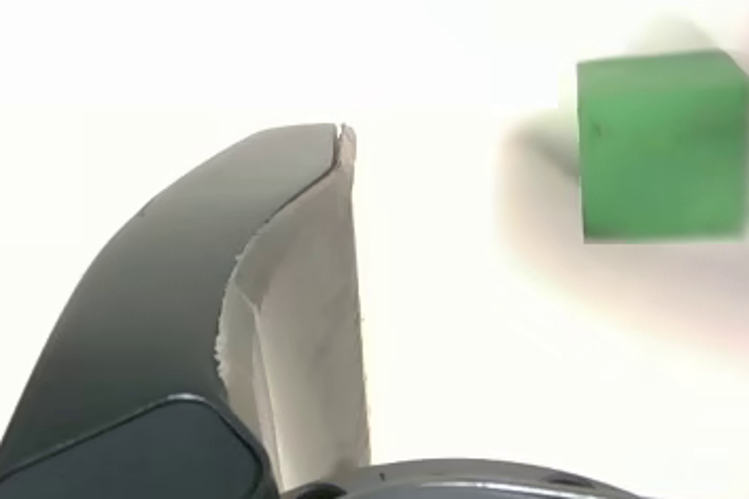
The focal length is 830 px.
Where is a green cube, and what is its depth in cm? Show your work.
Pixel: (667, 173)
Opposite edges: (663, 57), (670, 239)
Apparent span = √((670 - 663)² + (239 - 57)²) = 182 px
Real span ≈ 4.9 cm
Distance = focal length · real span / apparent span = 830 · 4.9 / 182 = 22.3 cm
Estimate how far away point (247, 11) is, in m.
0.258
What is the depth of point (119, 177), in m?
0.294
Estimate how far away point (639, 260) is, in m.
0.257
